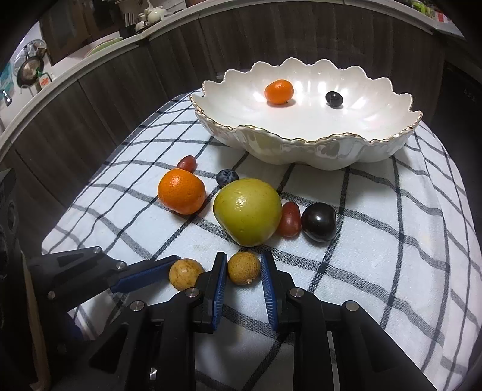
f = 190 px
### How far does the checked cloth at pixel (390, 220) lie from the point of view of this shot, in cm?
12.1 cm

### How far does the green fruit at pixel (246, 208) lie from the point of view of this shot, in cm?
11.2 cm

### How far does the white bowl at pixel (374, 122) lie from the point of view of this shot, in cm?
18.2 cm

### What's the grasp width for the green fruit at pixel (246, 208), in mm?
41 mm

